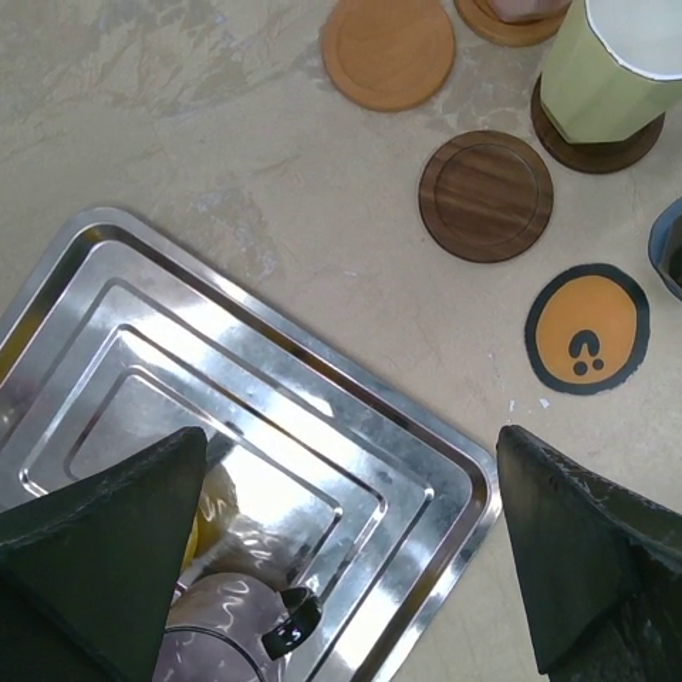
Prompt: To retreat from the yellow mug near (x=624, y=60), should a gripper at the image's centre head right or left in the picture? Return JSON.
Response: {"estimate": "left"}

Prompt: Should the gripper head left in the camera's view if it wants to get sideways closer to the yellow mug near (x=624, y=60)? Return JSON.
Response: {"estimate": "no"}

Prompt: If you stood where the camera is, facing the same way, which way, left or right, would you turn your head to look straight at the silver tray near (x=125, y=344)? Return JSON.
Response: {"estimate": "left"}

